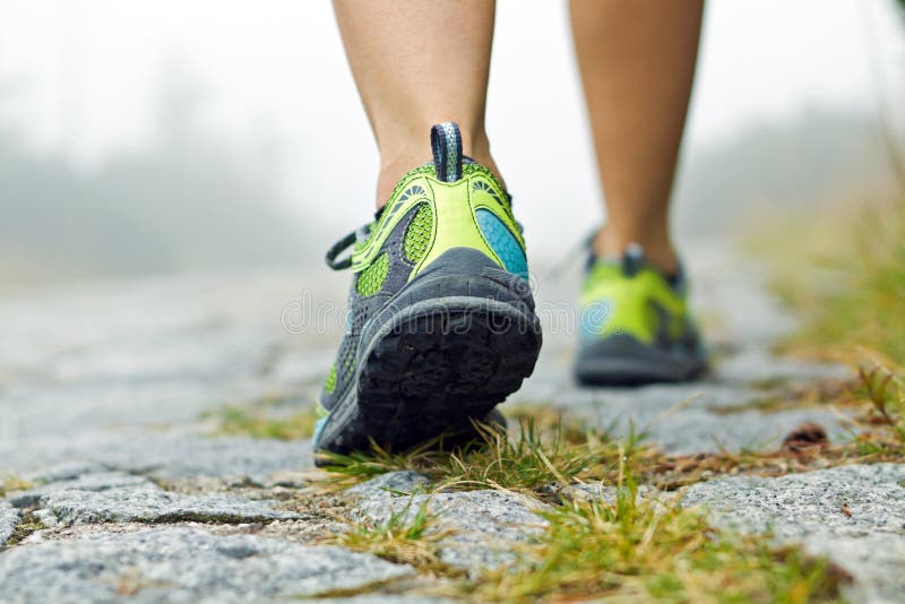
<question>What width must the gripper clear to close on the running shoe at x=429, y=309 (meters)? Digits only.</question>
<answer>0.108</answer>
